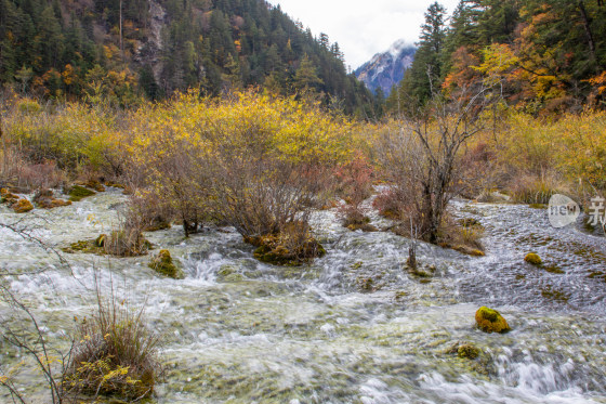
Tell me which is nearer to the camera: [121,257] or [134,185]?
[121,257]

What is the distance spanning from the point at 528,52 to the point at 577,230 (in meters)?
21.4

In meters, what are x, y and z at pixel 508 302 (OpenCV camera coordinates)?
(3.14, 1.54, 5.34)

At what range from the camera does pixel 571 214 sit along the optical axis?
925 cm

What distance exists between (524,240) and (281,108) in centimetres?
711

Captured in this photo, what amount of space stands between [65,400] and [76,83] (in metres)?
58.4

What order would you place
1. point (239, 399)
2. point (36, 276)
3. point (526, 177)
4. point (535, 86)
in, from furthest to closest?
point (535, 86)
point (526, 177)
point (36, 276)
point (239, 399)

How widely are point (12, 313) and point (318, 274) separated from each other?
4.13 metres

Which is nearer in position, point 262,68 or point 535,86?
point 535,86

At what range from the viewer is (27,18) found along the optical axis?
180 ft

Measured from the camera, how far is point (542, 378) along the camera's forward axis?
3533mm

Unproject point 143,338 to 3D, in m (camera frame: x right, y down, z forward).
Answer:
(-1.27, 1.12, 3.26)

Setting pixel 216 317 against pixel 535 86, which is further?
pixel 535 86

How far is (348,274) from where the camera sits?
22.0 ft

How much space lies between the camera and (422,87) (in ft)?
130

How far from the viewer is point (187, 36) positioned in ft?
232

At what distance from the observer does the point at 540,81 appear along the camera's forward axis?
77.9ft

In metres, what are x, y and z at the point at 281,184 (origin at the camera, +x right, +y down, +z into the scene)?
(-0.37, -0.34, 7.81)

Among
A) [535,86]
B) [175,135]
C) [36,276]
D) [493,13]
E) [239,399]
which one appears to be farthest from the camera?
[493,13]

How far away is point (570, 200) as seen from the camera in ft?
32.5

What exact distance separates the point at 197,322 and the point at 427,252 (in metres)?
4.69

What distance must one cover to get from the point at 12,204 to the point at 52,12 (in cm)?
6125

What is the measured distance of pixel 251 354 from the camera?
3.85 m
